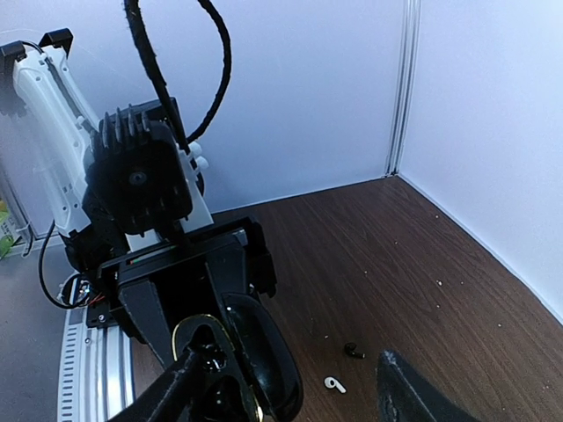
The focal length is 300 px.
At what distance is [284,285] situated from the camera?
49.1 centimetres

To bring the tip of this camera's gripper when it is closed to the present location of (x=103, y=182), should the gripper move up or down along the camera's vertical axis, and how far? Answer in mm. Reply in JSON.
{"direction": "up", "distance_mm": 64}

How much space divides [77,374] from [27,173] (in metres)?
0.451

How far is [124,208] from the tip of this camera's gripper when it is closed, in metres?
0.089

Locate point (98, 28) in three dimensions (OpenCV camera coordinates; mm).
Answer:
(-351, -340, 412)

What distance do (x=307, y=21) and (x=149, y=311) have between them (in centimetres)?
63.2

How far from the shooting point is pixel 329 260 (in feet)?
1.763

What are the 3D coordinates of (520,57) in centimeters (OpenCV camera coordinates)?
(44.3, -28.6, 39.0)

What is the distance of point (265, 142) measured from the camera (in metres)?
0.679

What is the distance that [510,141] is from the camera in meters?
0.469

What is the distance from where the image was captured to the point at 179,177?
11.1 cm

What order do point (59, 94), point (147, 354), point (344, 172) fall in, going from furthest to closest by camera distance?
point (344, 172)
point (147, 354)
point (59, 94)

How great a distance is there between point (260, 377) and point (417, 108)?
0.786m

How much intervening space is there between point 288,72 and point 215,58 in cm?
16.1

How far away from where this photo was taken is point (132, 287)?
13.0cm

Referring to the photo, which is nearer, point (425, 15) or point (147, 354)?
point (147, 354)

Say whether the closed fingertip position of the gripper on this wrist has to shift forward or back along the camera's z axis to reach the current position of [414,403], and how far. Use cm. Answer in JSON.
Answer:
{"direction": "back", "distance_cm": 3.1}

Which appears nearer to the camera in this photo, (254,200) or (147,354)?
(147,354)

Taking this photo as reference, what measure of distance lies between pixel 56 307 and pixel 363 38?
866 millimetres

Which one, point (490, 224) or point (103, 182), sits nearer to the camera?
point (103, 182)

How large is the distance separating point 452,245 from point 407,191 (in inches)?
8.70

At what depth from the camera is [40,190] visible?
20.43 inches

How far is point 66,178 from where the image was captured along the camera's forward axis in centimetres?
33.0

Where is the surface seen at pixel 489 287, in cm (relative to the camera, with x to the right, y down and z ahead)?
(38.7, 14.9, 46.2)

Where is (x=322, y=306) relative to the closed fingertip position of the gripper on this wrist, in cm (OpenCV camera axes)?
(5.6, 9.9, 36.2)

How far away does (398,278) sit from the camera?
0.497 metres

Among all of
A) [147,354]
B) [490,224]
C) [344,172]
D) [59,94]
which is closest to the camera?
[59,94]
